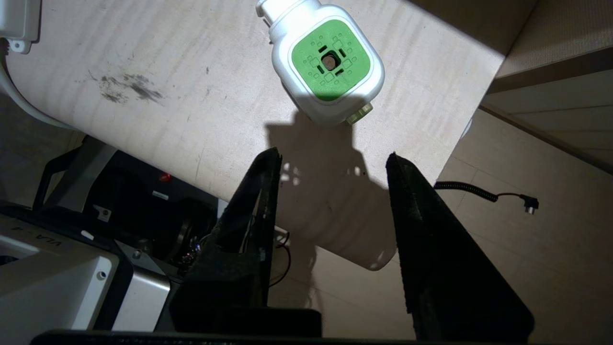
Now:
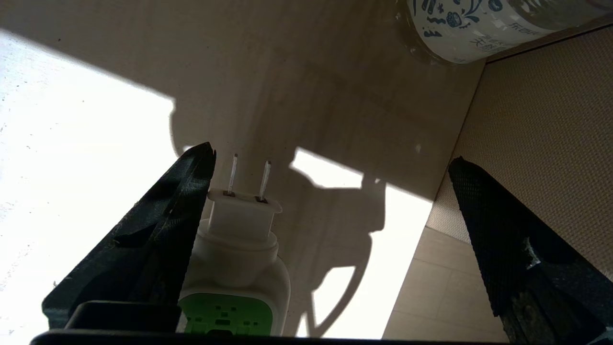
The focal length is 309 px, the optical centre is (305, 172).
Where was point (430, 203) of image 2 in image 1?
[501, 58]
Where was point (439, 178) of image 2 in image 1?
[513, 36]
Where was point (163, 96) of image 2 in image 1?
out of view
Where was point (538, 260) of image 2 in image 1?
on the gripper
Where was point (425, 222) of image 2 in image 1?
[495, 76]
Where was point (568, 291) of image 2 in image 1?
on the gripper
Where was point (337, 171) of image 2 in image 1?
[420, 16]
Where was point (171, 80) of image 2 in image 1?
out of view
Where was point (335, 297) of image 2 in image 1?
[405, 125]
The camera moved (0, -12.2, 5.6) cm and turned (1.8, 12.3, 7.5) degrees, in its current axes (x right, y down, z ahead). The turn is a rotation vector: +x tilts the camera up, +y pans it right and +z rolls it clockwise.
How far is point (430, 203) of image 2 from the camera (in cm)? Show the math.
Same point in image 1: (501, 58)
Lens distortion: small
Without the rotation = (501, 58) rotated by (-1.8, -12.3, -7.5) degrees = (403, 61)
Parallax in y = 61 - 203 = -142 px
Pixels from centre = 61 - 172 = -111 px
Depth = (focal length · move down - pixels from centre · move ahead) / parallax = (309 · (-12.2) - (-111) · 5.6) / (-142) = (-3769.8 - (-621.6)) / (-142) = -3148.2 / (-142) = 22.2 cm
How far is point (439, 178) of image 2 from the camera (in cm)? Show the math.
Same point in image 1: (513, 36)
Lens distortion: small
Without the rotation = (513, 36) rotated by (-1.8, -12.3, -7.5) degrees = (410, 42)
Parallax in y = 42 - 178 = -136 px
Pixels from centre = 42 - 172 = -130 px
Depth = (focal length · move down - pixels from centre · move ahead) / parallax = (309 · (-12.2) - (-130) · 5.6) / (-136) = (-3769.8 - (-728)) / (-136) = -3041.8 / (-136) = 22.4 cm
